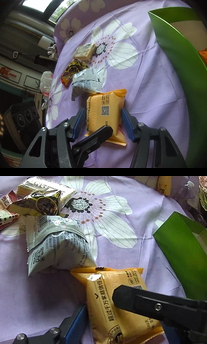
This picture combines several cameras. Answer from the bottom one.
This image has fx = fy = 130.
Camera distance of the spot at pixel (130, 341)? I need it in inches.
~3.7 in
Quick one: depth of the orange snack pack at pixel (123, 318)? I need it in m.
~0.095 m
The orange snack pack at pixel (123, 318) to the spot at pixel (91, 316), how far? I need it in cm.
~2.7 cm
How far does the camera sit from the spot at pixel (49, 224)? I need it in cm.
~10.7 cm
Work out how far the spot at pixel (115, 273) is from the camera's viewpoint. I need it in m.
~0.120 m
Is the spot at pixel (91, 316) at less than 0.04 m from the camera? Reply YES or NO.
NO
